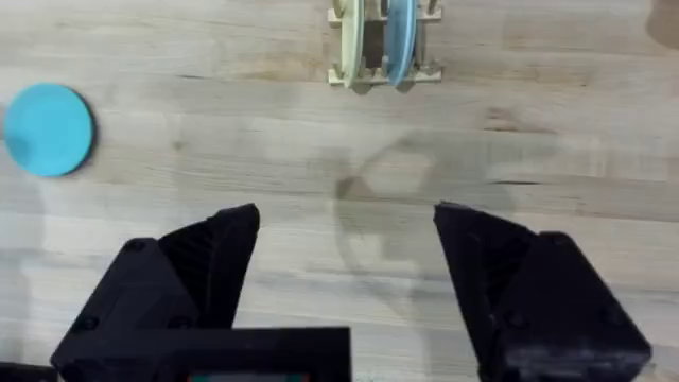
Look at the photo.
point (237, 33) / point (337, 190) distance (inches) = 9
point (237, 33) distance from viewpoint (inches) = 18
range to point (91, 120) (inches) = 19
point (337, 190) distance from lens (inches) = 18
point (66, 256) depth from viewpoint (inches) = 19
